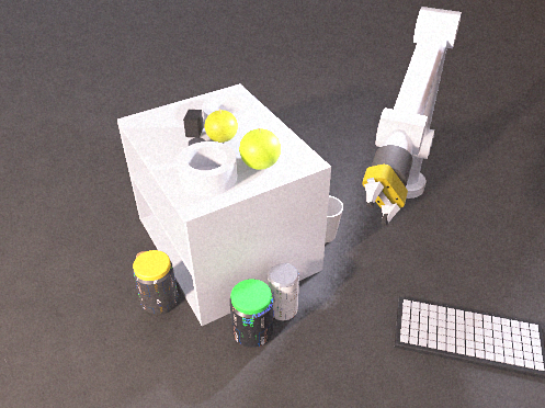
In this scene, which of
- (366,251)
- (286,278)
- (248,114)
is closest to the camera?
(286,278)

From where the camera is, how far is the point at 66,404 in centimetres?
103.6

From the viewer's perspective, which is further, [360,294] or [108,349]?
[360,294]

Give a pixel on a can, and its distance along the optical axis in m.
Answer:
(284, 291), 1.107 m

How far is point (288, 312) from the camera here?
1158mm

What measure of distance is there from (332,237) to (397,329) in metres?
0.299

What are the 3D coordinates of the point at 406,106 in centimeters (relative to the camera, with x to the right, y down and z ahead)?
(26.6, -19.3, 106.0)

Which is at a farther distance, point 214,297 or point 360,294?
point 360,294

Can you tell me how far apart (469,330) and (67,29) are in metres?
2.079

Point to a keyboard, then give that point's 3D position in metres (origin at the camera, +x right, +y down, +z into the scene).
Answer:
[472,337], at (0.419, 0.280, 1.126)

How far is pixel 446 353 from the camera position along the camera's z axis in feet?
3.610

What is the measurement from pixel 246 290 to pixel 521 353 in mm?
577

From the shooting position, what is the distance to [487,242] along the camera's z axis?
135.5 centimetres

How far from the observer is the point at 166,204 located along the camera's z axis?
122.4 cm

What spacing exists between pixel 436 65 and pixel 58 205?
1042 millimetres

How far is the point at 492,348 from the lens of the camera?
3.629 ft

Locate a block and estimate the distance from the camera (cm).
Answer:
(193, 123), 113.5 cm

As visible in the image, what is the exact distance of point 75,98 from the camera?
1902 mm

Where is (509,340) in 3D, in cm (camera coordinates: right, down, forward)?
(49.5, 28.5, 112.2)

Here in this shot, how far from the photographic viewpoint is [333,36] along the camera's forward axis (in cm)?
227.3
